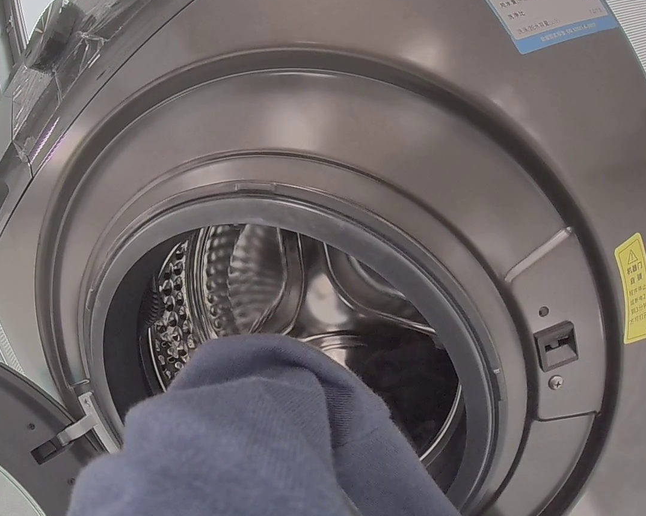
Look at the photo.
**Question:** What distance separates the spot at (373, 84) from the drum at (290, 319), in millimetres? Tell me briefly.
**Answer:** Around 386 mm, point to point.

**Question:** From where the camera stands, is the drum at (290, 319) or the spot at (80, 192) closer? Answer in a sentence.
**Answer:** The spot at (80, 192) is closer.

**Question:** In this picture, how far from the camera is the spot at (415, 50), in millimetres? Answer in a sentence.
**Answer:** Its depth is about 131 mm.

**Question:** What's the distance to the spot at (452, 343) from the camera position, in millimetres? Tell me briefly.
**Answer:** Close to 152 mm.

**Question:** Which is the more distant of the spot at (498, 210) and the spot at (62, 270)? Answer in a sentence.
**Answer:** The spot at (62, 270) is the more distant one.

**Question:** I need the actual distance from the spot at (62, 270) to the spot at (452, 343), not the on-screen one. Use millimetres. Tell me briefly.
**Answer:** Looks like 296 mm.

